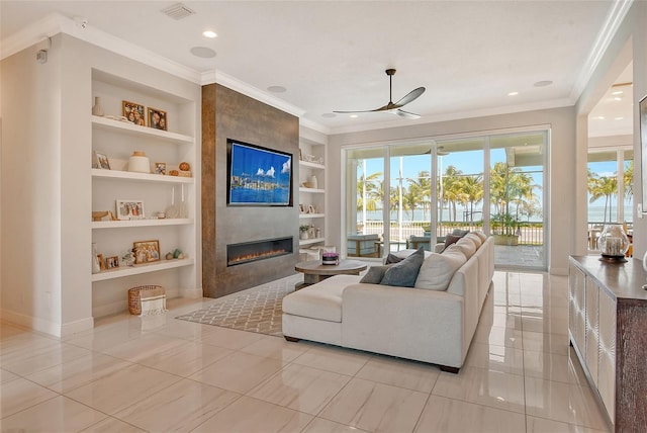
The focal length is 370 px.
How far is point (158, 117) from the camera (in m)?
4.746
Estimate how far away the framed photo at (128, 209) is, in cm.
443.0
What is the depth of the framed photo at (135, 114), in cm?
448.0
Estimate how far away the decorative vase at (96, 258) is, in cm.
388.9
